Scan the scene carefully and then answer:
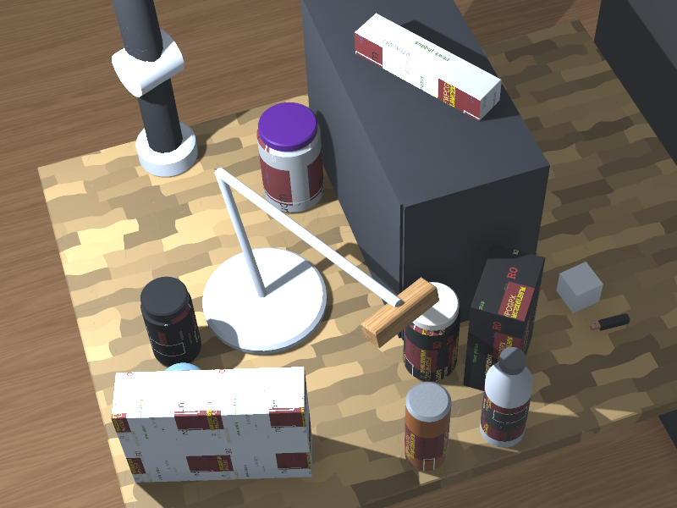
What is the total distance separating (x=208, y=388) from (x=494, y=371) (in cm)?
33.2

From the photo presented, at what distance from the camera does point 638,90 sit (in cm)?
193.7

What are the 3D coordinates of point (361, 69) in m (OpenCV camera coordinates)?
(0.029, -0.228, 1.530)

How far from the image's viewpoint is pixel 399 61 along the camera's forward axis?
4.912ft

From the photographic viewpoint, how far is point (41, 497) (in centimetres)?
218.9

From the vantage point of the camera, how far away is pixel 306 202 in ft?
5.720

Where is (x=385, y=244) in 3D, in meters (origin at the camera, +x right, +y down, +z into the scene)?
(0.059, -0.012, 1.542)

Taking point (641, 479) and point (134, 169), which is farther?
point (641, 479)

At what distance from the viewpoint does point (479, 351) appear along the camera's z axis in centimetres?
150.7

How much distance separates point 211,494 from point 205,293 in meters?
0.289

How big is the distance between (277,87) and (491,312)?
1.434 meters

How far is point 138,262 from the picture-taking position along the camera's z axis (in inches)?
67.61

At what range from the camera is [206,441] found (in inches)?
56.50

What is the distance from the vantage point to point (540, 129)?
1837mm

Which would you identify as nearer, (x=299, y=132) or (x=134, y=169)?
(x=299, y=132)

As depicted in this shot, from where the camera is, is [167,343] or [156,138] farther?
[156,138]

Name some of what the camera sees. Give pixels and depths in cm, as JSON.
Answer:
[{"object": "plug", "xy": [610, 323], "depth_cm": 161.8}, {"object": "can", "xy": [426, 426], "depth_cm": 141.7}]

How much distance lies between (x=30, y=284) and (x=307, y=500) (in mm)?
1152
